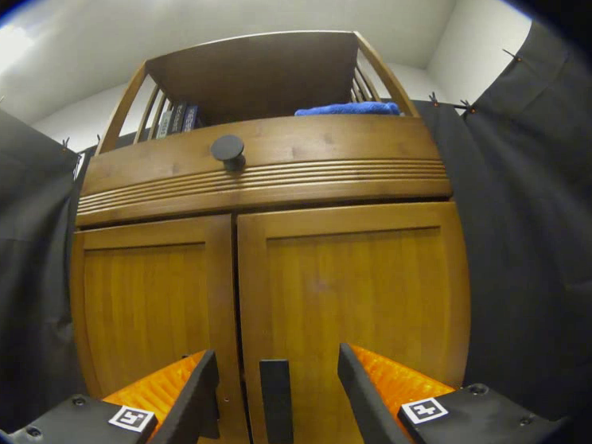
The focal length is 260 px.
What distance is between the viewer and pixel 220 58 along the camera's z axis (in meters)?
0.549

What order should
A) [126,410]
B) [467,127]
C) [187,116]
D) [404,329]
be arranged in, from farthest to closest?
[467,127], [187,116], [404,329], [126,410]

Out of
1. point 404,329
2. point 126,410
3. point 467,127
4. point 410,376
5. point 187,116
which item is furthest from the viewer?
point 467,127

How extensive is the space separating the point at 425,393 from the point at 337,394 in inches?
7.83

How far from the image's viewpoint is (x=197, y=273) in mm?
268

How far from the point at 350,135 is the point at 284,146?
0.290 ft

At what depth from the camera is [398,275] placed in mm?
256

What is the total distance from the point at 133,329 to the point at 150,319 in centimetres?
3.7

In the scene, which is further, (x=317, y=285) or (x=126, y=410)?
(x=317, y=285)

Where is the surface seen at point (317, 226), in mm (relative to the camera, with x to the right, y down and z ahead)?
(23, 5, 273)

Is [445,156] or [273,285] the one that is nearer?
[273,285]

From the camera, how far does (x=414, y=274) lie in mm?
255

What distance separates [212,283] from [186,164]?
0.183 metres

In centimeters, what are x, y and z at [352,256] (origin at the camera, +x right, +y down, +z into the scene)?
(6.1, 4.1, 26.4)

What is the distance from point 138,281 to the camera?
269mm

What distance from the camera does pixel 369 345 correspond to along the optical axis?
0.235 metres

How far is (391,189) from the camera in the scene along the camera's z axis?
0.934ft

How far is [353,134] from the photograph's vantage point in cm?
31.2

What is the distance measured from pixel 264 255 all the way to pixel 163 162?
212mm

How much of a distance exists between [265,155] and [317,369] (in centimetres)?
29.2

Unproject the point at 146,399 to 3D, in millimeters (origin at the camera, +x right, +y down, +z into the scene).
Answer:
(-63, 87, 68)

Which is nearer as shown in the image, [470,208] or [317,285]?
[317,285]

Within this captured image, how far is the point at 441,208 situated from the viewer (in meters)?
0.274
